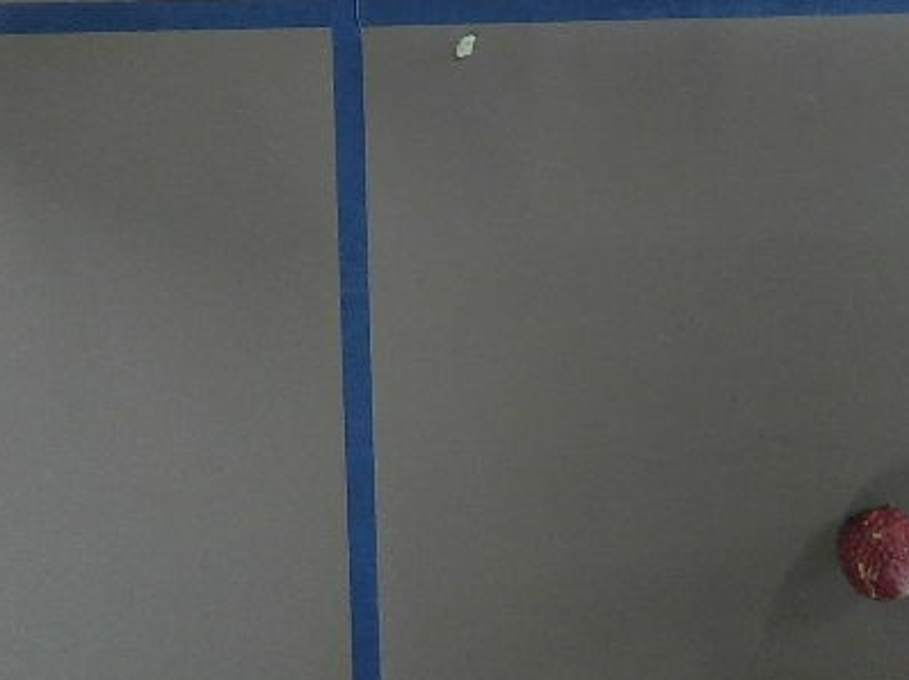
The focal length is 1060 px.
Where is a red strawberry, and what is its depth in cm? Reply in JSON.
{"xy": [887, 553], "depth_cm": 35.3}
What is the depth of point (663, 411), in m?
0.37
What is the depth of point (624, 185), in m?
0.36
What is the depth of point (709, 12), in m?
0.35
